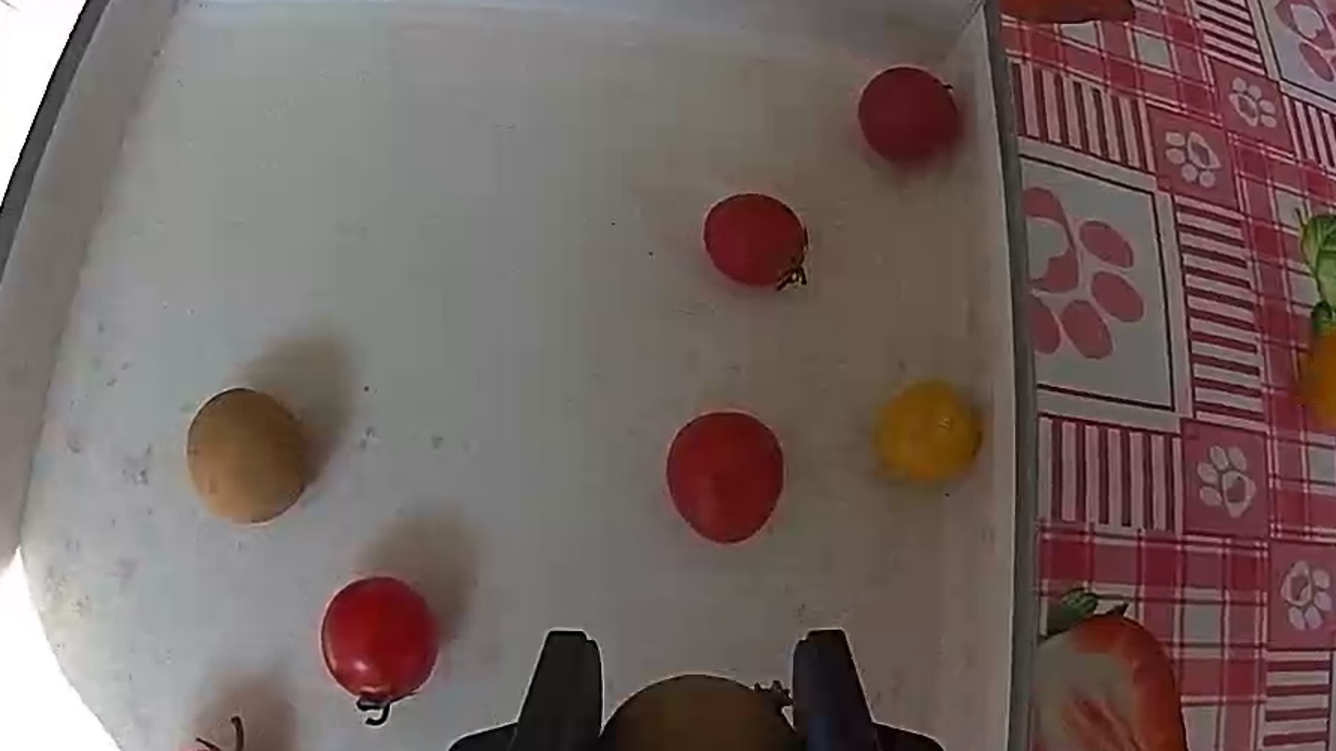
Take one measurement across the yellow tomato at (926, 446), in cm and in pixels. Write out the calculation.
True size ~ 2.1 cm
Endpoints: (924, 484), (932, 378)
Apparent size = sqrt((932 - 924)**2 + (484 - 378)**2) = 106 px
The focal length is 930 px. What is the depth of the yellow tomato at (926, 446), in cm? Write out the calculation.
Depth = focal length * true size / apparent size = 930 * 2.1 / 106 = 18.4 cm
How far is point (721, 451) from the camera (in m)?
0.17
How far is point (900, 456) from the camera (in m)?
0.18
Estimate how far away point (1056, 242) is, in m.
0.21
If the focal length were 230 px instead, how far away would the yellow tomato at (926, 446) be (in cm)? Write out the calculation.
Depth = focal length * true size / apparent size = 230 * 2.1 / 106 = 4.6 cm
